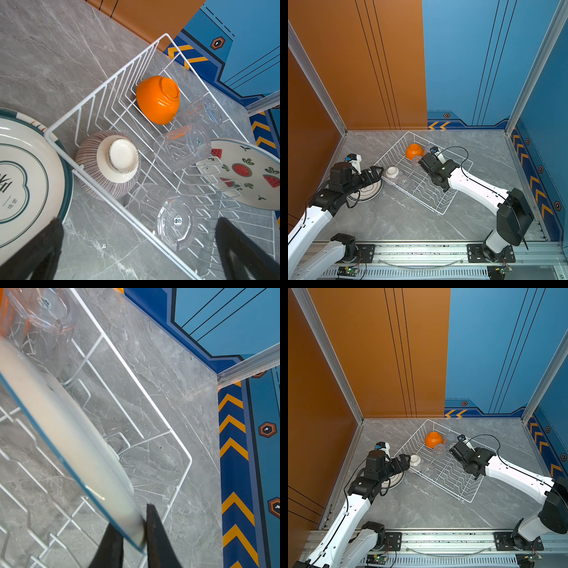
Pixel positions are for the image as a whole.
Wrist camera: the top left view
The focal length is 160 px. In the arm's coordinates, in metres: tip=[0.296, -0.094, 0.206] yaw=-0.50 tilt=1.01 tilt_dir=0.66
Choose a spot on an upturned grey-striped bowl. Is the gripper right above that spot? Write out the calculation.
Upturned grey-striped bowl: pixel (111, 162)
Going straight down, the gripper lands at: (70, 219)
Offset right in the picture ≈ 0.025 m
Offset up in the picture ≈ 0.067 m
Picture right, in the arm's axes = (cos(yaw), sin(yaw)) = (cos(-0.50), sin(-0.50)) = (0.878, -0.479)
Picture up, in the arm's axes = (-sin(yaw), cos(yaw)) = (0.479, 0.878)
Move = offset right × picture right + offset up × picture up = 0.025 × (0.878, -0.479) + 0.067 × (0.479, 0.878) = (0.054, 0.047) m
Target = tip + move = (0.296, -0.094) + (0.054, 0.047) = (0.350, -0.047) m
Distance to move = √(0.054² + 0.047²) = 0.072 m
Lined up (within 0.02 m)? 0.072 ≥ 0.02, so no
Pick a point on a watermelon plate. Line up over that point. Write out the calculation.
Watermelon plate: pixel (249, 174)
Going straight down, the gripper lands at: (70, 219)
Offset right in the picture ≈ 0.323 m
Offset up in the picture ≈ 0.077 m
Picture right, in the arm's axes = (cos(yaw), sin(yaw)) = (cos(-0.50), sin(-0.50)) = (0.878, -0.479)
Picture up, in the arm's axes = (-sin(yaw), cos(yaw)) = (0.479, 0.878)
Move = offset right × picture right + offset up × picture up = 0.323 × (0.878, -0.479) + 0.077 × (0.479, 0.878) = (0.320, -0.087) m
Target = tip + move = (0.296, -0.094) + (0.320, -0.087) = (0.616, -0.181) m
Distance to move = √(0.320² + (-0.087)²) = 0.332 m
Already lined up (within 0.02 m)? 0.332 ≥ 0.02, so no
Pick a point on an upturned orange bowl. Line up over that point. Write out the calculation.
Upturned orange bowl: pixel (157, 99)
Going straight down, the gripper lands at: (70, 219)
Offset right in the picture ≈ 0.123 m
Offset up in the picture ≈ 0.213 m
Picture right, in the arm's axes = (cos(yaw), sin(yaw)) = (cos(-0.50), sin(-0.50)) = (0.878, -0.479)
Picture up, in the arm's axes = (-sin(yaw), cos(yaw)) = (0.479, 0.878)
Move = offset right × picture right + offset up × picture up = 0.123 × (0.878, -0.479) + 0.213 × (0.479, 0.878) = (0.210, 0.128) m
Target = tip + move = (0.296, -0.094) + (0.210, 0.128) = (0.506, 0.034) m
Distance to move = √(0.210² + 0.128²) = 0.246 m
Already lined up (within 0.02 m)? 0.246 ≥ 0.02, so no
